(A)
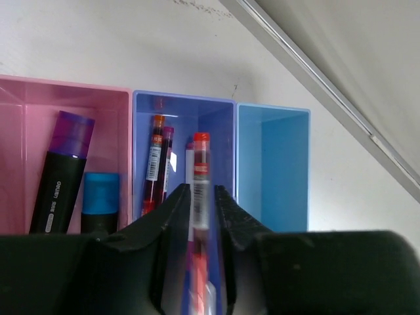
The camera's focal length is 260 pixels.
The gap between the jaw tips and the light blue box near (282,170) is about 12.6 cm.
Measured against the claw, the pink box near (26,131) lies left.
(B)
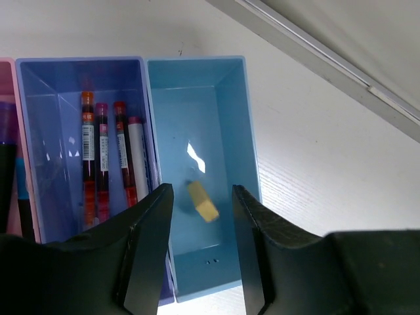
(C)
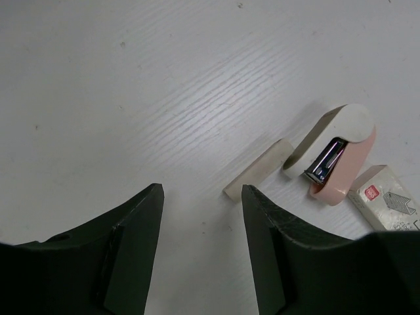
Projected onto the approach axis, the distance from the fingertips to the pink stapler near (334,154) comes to 2.8 cm.
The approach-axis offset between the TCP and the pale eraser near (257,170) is 2.0 cm.
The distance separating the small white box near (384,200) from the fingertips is 12.8 cm.
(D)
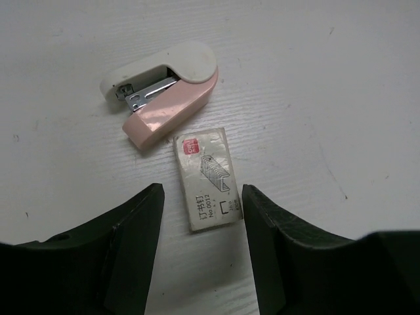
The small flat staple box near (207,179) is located 0.9 cm from the end effector's fingertips.
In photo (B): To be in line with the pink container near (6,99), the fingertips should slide 16.1 cm left.
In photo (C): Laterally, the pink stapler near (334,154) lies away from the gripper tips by 8.7 cm right.
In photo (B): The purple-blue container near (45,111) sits 13.2 cm from the gripper's fingertips.
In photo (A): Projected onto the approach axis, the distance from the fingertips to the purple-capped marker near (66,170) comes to 3.5 cm.
